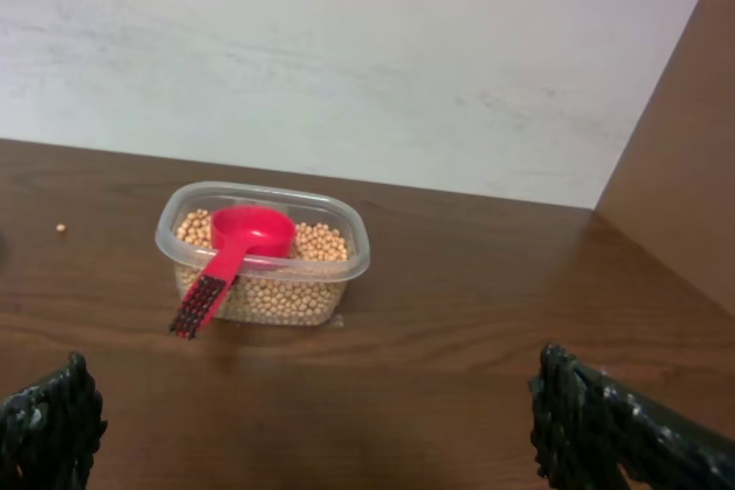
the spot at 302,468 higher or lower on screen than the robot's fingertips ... Lower
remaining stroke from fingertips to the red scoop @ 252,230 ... 25.4 cm
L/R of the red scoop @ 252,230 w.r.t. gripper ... Left
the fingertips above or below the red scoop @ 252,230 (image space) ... Below
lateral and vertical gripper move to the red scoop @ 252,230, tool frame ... Left by 4.6 cm / down by 6.7 cm
